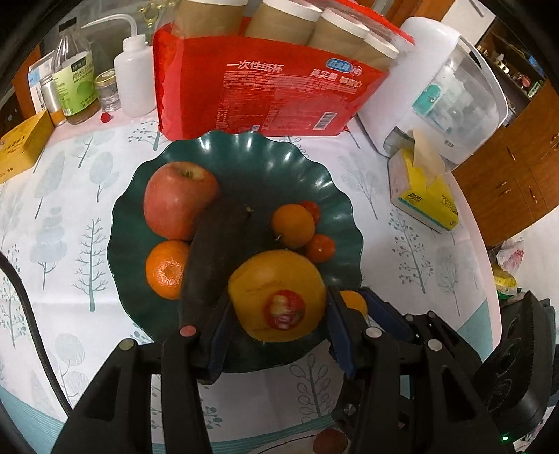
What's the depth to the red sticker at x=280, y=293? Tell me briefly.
Roughly 93 millimetres from the viewpoint.
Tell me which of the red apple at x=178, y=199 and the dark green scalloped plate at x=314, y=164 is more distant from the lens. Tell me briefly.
The dark green scalloped plate is further.
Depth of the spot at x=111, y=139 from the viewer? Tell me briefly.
About 208 millimetres.
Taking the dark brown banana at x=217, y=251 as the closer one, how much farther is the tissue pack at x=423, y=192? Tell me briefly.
128 millimetres more distance.
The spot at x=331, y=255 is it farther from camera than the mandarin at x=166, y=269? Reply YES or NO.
YES.
